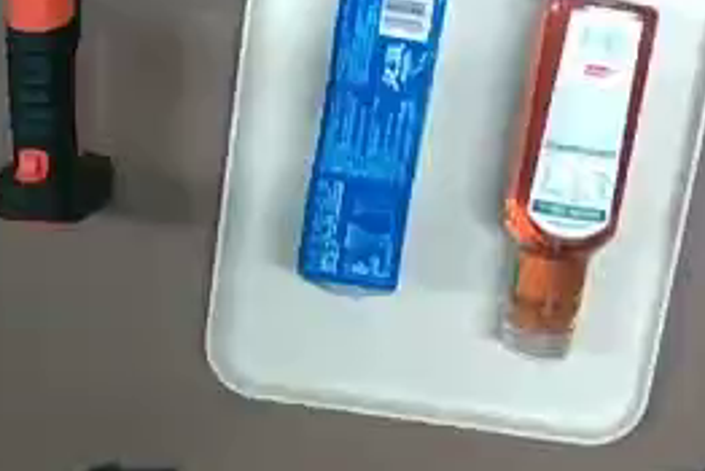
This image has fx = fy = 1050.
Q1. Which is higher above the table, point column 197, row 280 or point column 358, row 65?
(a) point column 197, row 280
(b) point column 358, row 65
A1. b

